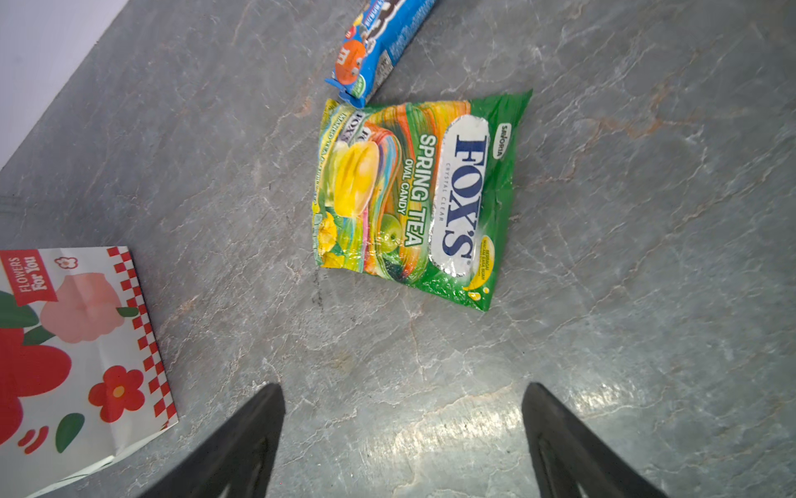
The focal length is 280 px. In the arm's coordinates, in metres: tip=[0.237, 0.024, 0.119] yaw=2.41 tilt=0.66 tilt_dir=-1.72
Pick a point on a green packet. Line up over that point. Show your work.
Green packet: pixel (413, 201)
Spot straight below the gripper: (460, 327)
Gap right in the image ≈ -0.021 m
Gap up in the image ≈ 0.079 m
Image right, in the arm's axes = (cos(yaw), sin(yaw)) = (cos(2.41), sin(2.41)) = (-0.744, 0.668)
Image up, in the arm's axes = (-sin(yaw), cos(yaw)) = (-0.668, -0.744)
Move = gap right * image right + gap up * image up = -0.021 * (-0.744, 0.668) + 0.079 * (-0.668, -0.744) = (-0.037, -0.073) m
Target = tip + move = (0.237, 0.024) + (-0.037, -0.073) = (0.200, -0.049) m
Distance to move = sqrt((-0.037)^2 + (-0.073)^2) = 0.082 m
Lined up already (within 0.02 m)? 0.082 >= 0.02, so no
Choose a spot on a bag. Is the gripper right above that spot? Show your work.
Bag: pixel (87, 403)
Spot straight below the gripper: (460, 327)
Gap right in the image ≈ -0.322 m
Gap up in the image ≈ -0.075 m
Image right, in the arm's axes = (cos(yaw), sin(yaw)) = (cos(2.41), sin(2.41)) = (-0.744, 0.668)
Image up, in the arm's axes = (-sin(yaw), cos(yaw)) = (-0.668, -0.744)
Move = gap right * image right + gap up * image up = -0.322 * (-0.744, 0.668) + (-0.075) * (-0.668, -0.744) = (0.290, -0.159) m
Target = tip + move = (0.237, 0.024) + (0.290, -0.159) = (0.527, -0.135) m
Distance to move = sqrt(0.290^2 + (-0.159)^2) = 0.331 m
Lined up (within 0.02 m)? 0.331 >= 0.02, so no
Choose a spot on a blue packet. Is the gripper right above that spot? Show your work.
Blue packet: pixel (379, 35)
Spot straight below the gripper: (460, 327)
Gap right in the image ≈ -0.044 m
Gap up in the image ≈ 0.188 m
Image right, in the arm's axes = (cos(yaw), sin(yaw)) = (cos(2.41), sin(2.41)) = (-0.744, 0.668)
Image up, in the arm's axes = (-sin(yaw), cos(yaw)) = (-0.668, -0.744)
Move = gap right * image right + gap up * image up = -0.044 * (-0.744, 0.668) + 0.188 * (-0.668, -0.744) = (-0.093, -0.169) m
Target = tip + move = (0.237, 0.024) + (-0.093, -0.169) = (0.144, -0.145) m
Distance to move = sqrt((-0.093)^2 + (-0.169)^2) = 0.193 m
Lined up (within 0.02 m)? 0.193 >= 0.02, so no
